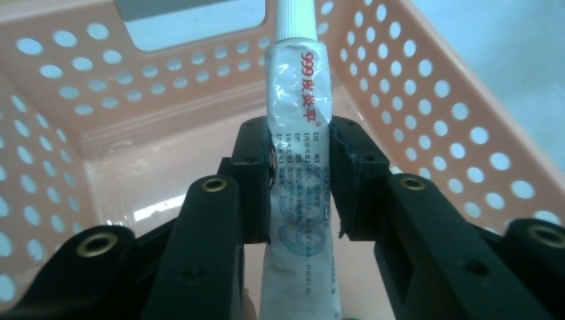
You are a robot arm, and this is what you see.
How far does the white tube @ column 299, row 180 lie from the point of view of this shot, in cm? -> 9.8 cm.
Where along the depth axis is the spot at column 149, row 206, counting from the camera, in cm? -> 17.7 cm.
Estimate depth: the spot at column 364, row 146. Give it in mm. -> 89 mm.
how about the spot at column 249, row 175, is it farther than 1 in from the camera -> Yes.
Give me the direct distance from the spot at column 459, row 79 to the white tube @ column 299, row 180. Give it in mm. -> 101 mm.
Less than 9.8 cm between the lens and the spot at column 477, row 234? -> Yes.
